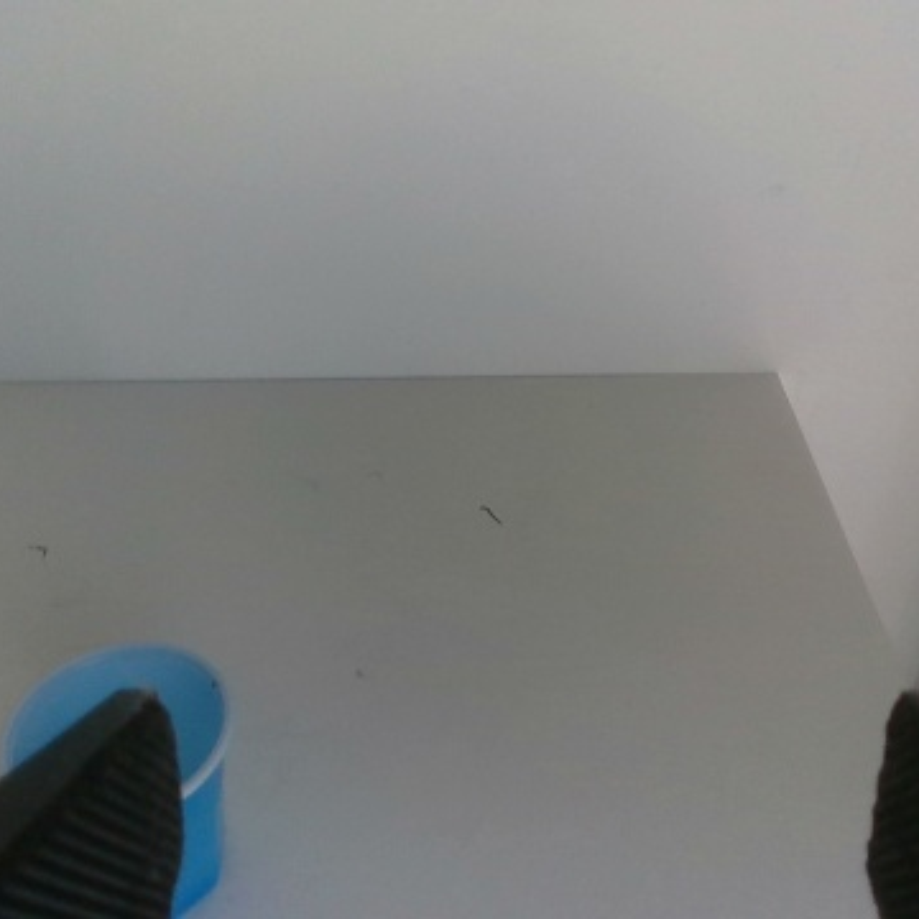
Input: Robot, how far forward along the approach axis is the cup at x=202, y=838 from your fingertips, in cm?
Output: 21.7 centimetres
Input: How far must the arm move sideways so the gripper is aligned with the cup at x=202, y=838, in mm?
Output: left by 97 millimetres
